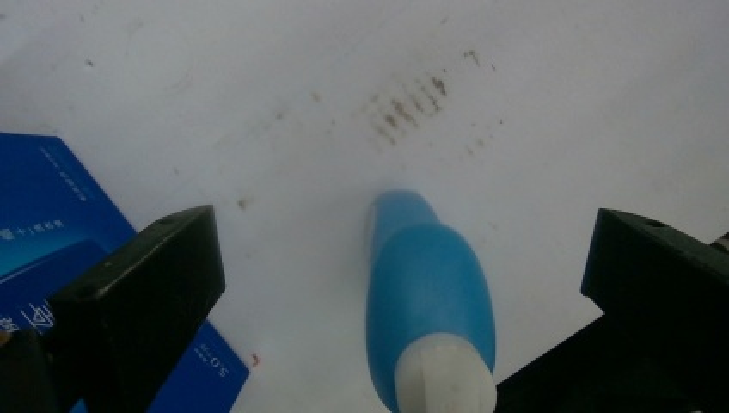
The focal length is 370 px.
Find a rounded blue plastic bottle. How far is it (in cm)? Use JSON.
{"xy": [432, 339], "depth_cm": 12.7}
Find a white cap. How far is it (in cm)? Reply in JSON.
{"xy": [444, 379], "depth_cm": 11.7}
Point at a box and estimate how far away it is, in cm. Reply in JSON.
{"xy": [64, 226], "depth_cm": 24.0}
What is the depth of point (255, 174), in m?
0.295
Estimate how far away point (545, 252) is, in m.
0.308
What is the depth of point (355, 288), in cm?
31.1
